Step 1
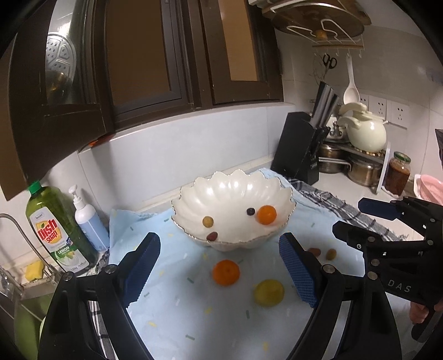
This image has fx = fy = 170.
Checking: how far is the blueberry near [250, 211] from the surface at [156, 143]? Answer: ~28.9 cm.
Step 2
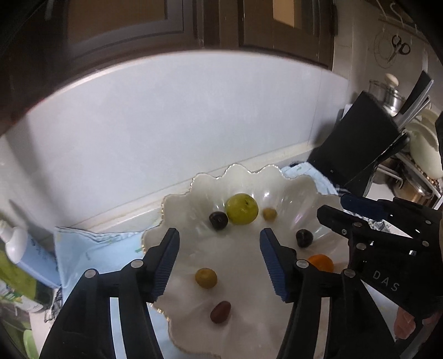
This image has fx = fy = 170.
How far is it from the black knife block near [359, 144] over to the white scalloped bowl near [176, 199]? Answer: ~34.5 cm.
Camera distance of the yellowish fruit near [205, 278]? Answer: ~18.3 cm.
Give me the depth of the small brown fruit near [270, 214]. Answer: ~26.3 cm.
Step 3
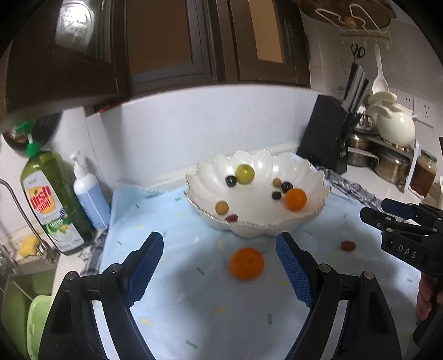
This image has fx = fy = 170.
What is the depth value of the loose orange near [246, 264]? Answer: ~20.0 cm.
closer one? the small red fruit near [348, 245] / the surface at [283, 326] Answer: The surface at [283, 326].
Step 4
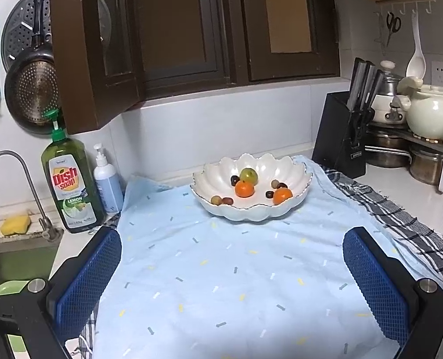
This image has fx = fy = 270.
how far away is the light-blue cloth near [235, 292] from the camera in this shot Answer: ~40.3 cm.
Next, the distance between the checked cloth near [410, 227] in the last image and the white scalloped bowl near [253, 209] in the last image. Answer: ~34.0 cm.
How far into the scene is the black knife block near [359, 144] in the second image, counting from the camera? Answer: ~23.8 cm.
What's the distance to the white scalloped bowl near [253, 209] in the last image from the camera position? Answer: ~51.4 cm.
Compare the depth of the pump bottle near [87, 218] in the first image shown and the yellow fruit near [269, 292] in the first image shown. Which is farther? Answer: The pump bottle.
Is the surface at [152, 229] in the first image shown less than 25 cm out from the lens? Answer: No.
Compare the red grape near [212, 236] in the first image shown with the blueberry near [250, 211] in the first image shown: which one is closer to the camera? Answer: The red grape.
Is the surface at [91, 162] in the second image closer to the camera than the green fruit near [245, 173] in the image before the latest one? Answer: Yes.
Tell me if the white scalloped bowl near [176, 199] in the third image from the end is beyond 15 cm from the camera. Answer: Yes.
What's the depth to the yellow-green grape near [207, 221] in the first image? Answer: ~38.7 cm.
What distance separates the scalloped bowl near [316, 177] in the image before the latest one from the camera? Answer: ~32.0 cm.
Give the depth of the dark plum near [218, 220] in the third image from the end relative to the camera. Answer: ~24.5 cm.
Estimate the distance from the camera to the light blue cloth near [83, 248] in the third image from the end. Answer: ~20.1 cm.
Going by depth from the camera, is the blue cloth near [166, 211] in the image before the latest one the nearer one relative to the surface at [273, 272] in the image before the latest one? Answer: No.
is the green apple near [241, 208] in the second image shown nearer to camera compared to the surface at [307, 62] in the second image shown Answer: Yes.
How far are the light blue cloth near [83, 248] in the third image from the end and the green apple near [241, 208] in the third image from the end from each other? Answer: ~27.0 cm.
